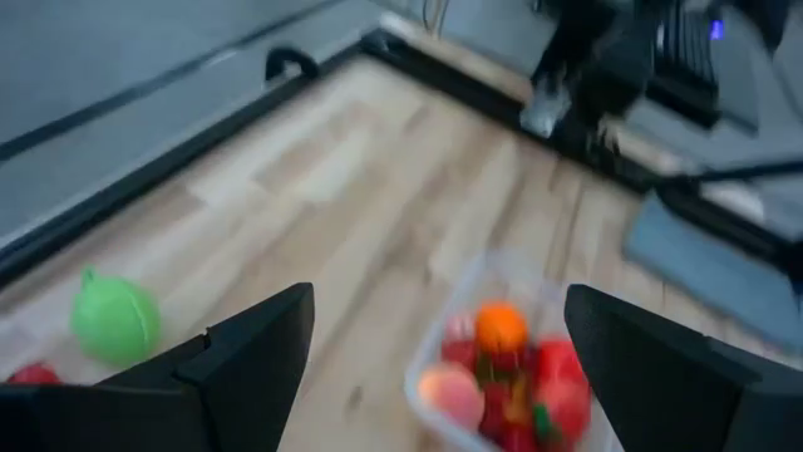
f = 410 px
1. In an upside-down mirrored copy of this picture, flipped only top to bottom, which half holds the red ball at 38,372: right or left?
left
2. Suppose I flip the picture like a mirror. Where does the red strawberry at 458,350 land relative to the red ball at 38,372: left or right?
left
